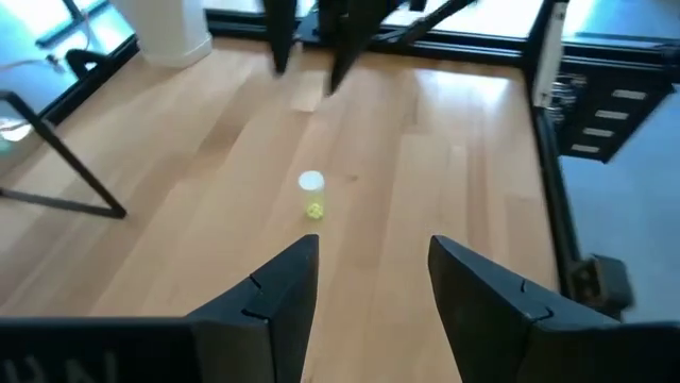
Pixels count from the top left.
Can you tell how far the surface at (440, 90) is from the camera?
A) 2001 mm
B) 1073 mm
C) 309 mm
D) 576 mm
D)

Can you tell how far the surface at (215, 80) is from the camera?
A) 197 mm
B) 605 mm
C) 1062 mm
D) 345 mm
B)

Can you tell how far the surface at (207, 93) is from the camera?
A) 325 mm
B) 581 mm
B)

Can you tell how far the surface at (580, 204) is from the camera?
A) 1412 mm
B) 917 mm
A)

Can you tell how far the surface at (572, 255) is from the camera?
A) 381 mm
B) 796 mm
A)

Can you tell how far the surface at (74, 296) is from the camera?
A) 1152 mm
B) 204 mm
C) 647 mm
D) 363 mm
D)

